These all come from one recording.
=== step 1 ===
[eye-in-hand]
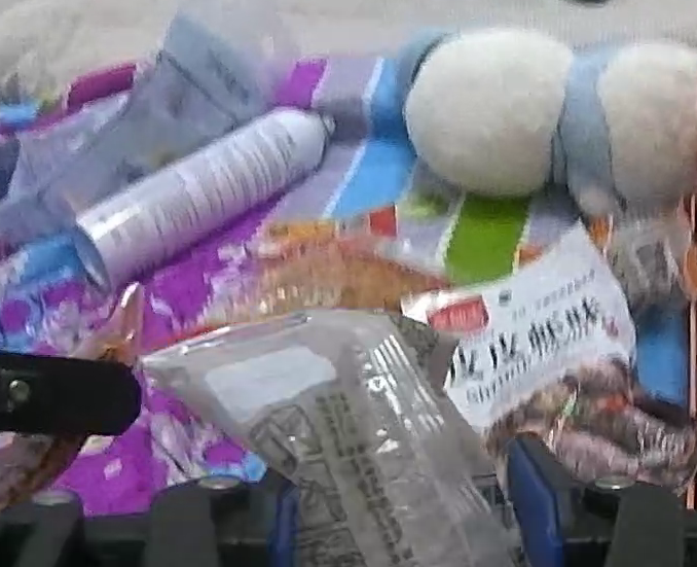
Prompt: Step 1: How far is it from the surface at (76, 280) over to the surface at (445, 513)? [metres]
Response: 0.460 metres

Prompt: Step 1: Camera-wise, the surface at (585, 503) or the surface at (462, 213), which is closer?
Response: The surface at (585, 503)

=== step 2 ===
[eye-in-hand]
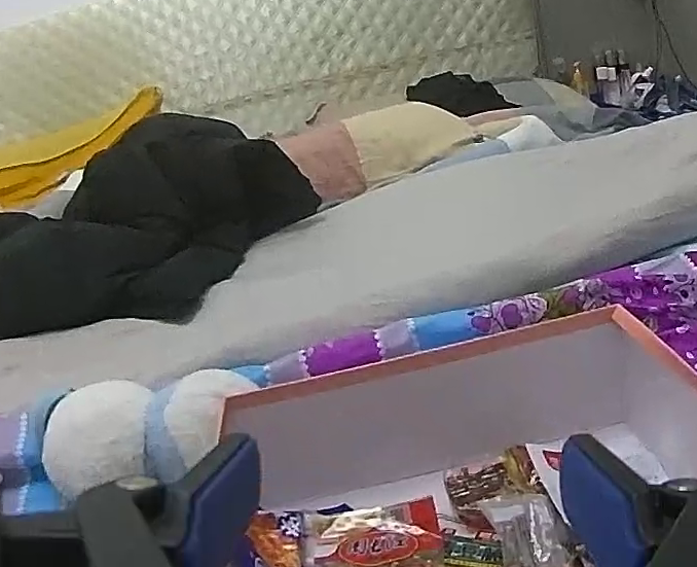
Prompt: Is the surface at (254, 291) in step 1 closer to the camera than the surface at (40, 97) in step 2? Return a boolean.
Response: True

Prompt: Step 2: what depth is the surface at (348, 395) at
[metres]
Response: 0.616 metres

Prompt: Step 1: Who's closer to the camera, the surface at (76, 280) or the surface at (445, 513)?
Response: The surface at (445, 513)

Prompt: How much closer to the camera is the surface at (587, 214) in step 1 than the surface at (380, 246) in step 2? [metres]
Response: 0.533 metres

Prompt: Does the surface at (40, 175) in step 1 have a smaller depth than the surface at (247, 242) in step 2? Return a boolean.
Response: True

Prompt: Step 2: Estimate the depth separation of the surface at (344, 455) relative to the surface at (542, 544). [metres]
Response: 0.159 metres

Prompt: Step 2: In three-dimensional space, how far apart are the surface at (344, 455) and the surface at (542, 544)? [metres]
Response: 0.208 metres

